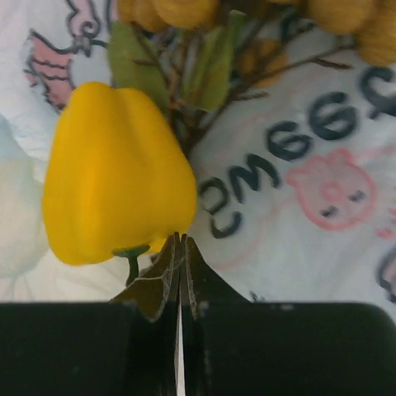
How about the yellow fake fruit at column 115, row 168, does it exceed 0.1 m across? No.
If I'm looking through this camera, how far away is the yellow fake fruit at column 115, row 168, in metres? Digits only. 0.135
